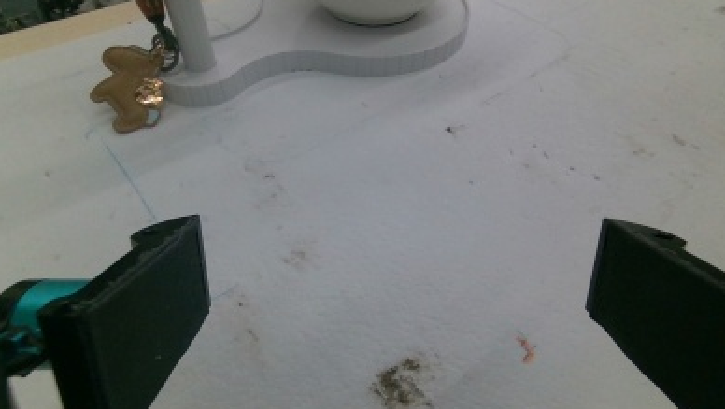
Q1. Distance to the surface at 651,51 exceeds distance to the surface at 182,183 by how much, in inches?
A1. 4.3 inches

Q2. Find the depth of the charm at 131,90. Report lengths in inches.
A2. 9.6 inches

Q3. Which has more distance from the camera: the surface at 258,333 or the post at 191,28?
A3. The post at 191,28

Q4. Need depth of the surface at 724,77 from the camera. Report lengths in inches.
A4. 12.1 inches

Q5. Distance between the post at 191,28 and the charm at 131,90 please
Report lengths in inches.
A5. 2.0 inches

